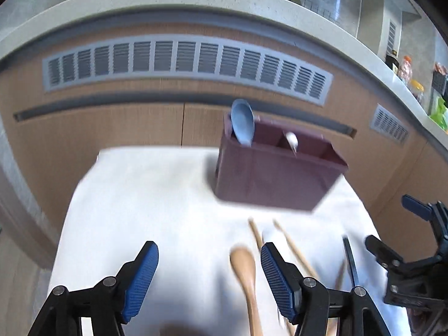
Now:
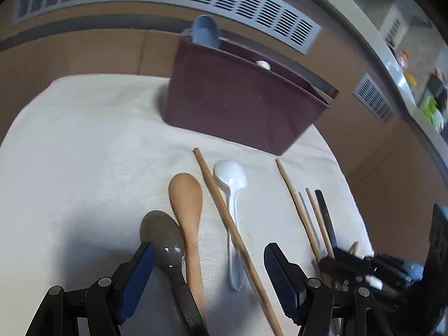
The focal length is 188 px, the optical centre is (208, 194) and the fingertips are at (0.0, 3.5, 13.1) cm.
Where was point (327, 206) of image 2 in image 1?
[352, 250]
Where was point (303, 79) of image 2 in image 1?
[324, 140]
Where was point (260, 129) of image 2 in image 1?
[296, 193]
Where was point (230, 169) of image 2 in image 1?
[275, 237]
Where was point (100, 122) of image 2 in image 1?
[163, 203]
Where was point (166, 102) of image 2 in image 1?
[219, 184]
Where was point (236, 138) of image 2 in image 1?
[277, 204]
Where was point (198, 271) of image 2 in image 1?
[259, 324]
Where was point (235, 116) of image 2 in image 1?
[275, 191]
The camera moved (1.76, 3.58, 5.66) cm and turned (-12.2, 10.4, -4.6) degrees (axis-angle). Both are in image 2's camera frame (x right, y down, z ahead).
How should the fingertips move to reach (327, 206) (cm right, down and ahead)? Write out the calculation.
Match in image 1: (352, 250)
Lens distortion: too large to triangulate
Estimated depth ≈ 22.8 cm
Right of the camera ≈ 16.9 cm
Down from the camera ≈ 1.7 cm
Offset = (right, down, depth) - fingertips = (16.9, 1.7, 22.8) - (0.0, 3.5, 13.1) = (16.9, -1.8, 9.7) cm
Would closing now pinch that exact spot? no
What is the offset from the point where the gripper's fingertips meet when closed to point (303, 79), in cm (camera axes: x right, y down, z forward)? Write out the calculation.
Match in image 1: (324, 140)
Lens distortion: too large to triangulate
Estimated depth ≈ 21.0 cm
Right of the camera ≈ 13.8 cm
Down from the camera ≈ -16.7 cm
Offset = (right, down, depth) - fingertips = (13.8, -16.7, 21.0) - (0.0, 3.5, 13.1) = (13.8, -20.2, 7.9) cm
Would closing now pinch that exact spot? no
